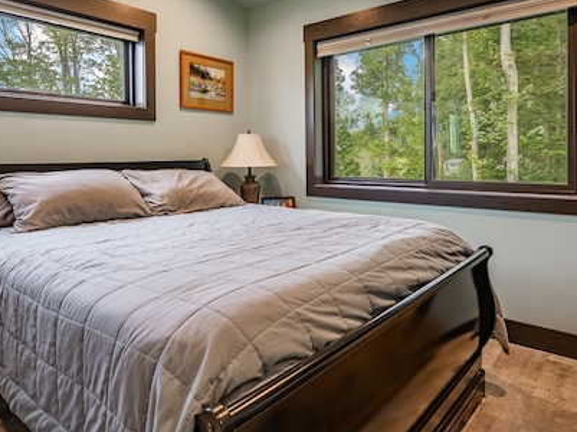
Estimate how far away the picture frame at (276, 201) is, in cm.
342.6
